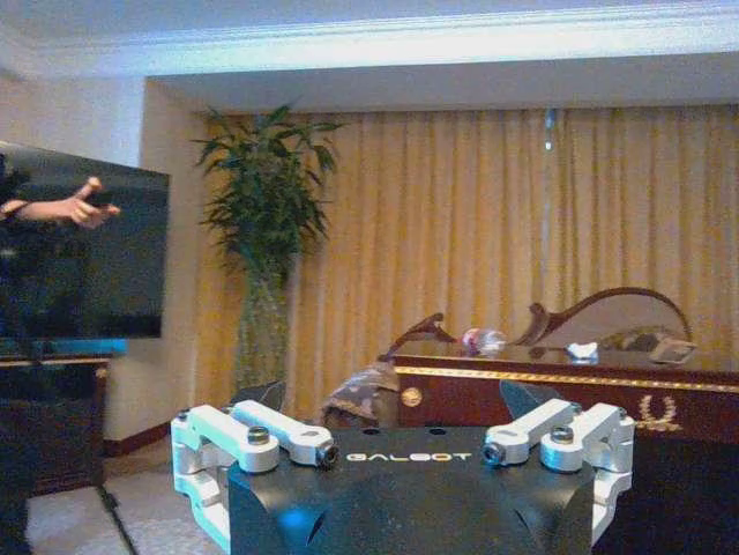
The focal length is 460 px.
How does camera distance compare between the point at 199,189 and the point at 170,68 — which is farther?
the point at 199,189

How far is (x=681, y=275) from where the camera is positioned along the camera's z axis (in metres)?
2.96

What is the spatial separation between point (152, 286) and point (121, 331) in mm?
290

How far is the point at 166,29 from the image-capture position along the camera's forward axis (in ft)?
8.58

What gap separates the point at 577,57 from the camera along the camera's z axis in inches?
93.01

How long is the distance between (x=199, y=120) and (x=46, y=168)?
53.99 inches

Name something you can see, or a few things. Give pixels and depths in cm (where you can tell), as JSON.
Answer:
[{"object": "table", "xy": [544, 379]}, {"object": "bottle", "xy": [483, 340], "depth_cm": 116.4}]

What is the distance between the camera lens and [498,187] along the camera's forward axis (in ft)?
10.29

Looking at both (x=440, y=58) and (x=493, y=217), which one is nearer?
(x=440, y=58)

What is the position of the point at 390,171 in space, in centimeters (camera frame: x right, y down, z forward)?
(13.5, -80.0, 324.9)

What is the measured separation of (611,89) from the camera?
2762 mm

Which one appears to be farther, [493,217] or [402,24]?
[493,217]

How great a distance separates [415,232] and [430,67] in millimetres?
1082

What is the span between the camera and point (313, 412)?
122.43 inches

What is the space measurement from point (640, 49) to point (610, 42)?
0.502 ft

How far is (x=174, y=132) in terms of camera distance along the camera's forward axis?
10.028 feet

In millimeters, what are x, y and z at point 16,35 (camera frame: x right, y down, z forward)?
(-2130, -1488, 2702)

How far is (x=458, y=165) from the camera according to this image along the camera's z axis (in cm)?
318.4
